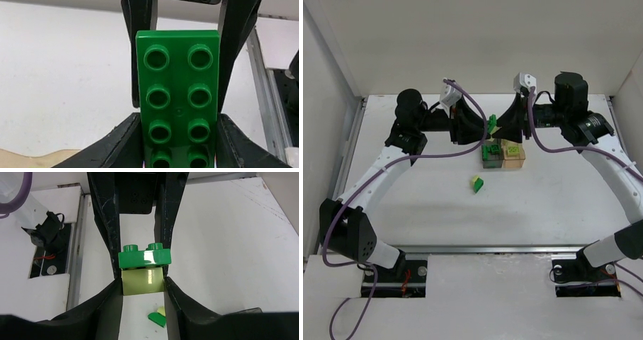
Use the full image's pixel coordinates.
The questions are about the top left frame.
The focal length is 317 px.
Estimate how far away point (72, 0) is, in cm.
79.7
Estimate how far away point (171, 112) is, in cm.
12.8
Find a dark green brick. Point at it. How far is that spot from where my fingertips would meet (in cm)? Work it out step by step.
Where the fingertips would meet: at (178, 119), depth ≈ 14.9 cm
Dark green brick: at (178, 89), depth ≈ 12.4 cm
Forward = object depth - fingertip depth = 12.4 - 14.9 = -2.5 cm
Right of the fingertips ≈ 0.1 cm
Down from the fingertips ≈ -1.5 cm
Distance = √(forward² + right² + down²) = √((-2.5)² + 0.1² + (-1.5)²) = 2.9 cm
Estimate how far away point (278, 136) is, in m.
0.590
